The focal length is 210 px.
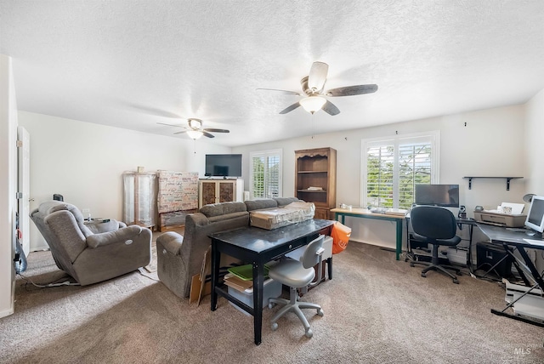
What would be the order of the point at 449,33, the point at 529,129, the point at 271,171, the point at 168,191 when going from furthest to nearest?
1. the point at 271,171
2. the point at 168,191
3. the point at 529,129
4. the point at 449,33

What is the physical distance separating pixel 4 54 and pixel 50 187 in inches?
111

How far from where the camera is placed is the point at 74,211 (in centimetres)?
251

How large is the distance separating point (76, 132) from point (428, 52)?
567 centimetres

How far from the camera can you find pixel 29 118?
3.58 metres

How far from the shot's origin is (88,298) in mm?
2230

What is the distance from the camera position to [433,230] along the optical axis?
282 cm

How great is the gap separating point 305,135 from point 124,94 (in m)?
3.71

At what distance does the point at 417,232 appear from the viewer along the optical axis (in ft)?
9.75

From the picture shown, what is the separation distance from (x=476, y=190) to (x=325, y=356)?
3.60 m

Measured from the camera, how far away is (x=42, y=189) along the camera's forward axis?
12.2ft

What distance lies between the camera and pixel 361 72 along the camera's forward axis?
7.04ft

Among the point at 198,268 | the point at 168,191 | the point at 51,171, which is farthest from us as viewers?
the point at 168,191

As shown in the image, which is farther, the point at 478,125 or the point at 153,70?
the point at 478,125

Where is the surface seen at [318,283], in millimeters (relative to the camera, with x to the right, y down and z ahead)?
(583, 1278, 2588)

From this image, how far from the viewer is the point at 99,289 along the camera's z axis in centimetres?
240

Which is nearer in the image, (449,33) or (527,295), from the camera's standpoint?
(449,33)

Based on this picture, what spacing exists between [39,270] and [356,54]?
4.70 meters

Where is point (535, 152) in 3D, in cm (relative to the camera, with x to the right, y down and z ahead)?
(342, -38, 266)

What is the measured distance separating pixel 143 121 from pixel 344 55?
12.6 feet

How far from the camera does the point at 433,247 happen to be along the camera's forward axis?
2.97m

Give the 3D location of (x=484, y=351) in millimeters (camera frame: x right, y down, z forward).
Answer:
(1639, 1306, 1584)

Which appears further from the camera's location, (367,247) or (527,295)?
(367,247)
